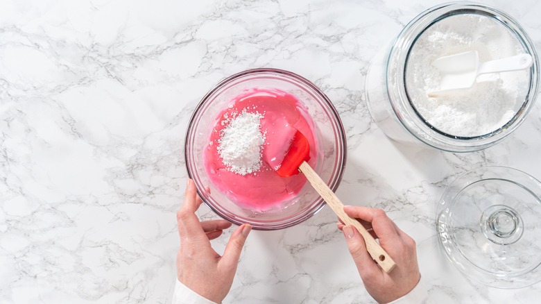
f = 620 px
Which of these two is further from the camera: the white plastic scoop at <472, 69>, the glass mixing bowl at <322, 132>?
glass mixing bowl
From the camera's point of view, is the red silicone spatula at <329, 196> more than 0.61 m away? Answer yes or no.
Yes
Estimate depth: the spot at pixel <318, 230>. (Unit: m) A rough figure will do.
0.88
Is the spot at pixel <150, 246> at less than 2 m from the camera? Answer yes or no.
Yes
